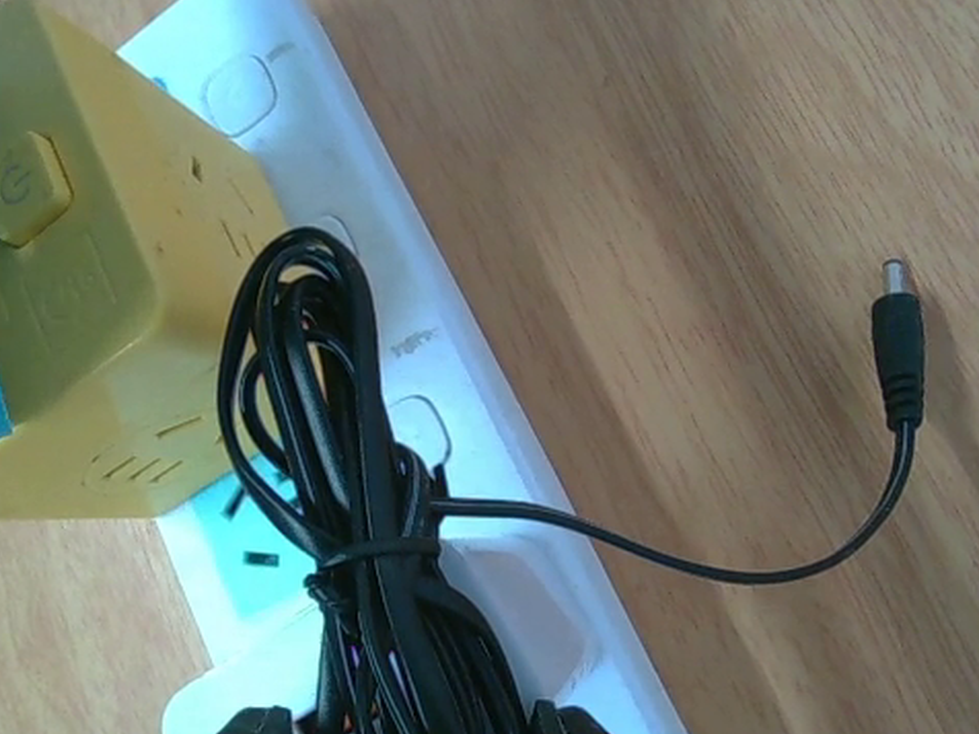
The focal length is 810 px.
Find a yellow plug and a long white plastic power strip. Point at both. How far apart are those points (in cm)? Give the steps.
Yellow plug: pixel (114, 221), depth ≈ 10.5 cm
Long white plastic power strip: pixel (241, 52), depth ≈ 17.1 cm
Offset across the image ≈ 5.6 cm
Depth offset = 17.1 − 10.5 = 6.6 cm
Distance = √(offset across the image² + depth offset²) = √(5.6² + 6.6²) = 8.7 cm
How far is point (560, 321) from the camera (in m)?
0.176
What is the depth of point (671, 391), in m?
0.167
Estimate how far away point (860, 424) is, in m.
0.155
